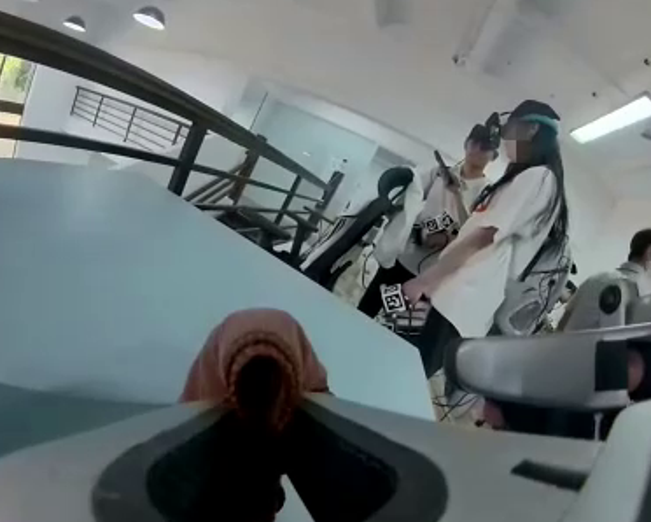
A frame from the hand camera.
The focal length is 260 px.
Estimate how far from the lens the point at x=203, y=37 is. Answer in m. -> The camera is 3.642 m from the point at x=203, y=37.
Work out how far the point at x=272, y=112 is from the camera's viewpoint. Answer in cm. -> Maybe 529.5 cm.
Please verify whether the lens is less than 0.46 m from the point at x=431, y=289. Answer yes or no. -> no
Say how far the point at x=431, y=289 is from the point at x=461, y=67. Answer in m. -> I'd say 4.228 m.
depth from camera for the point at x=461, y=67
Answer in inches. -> Roughly 133.9 in.
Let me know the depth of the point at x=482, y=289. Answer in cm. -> Roughly 88.0 cm.
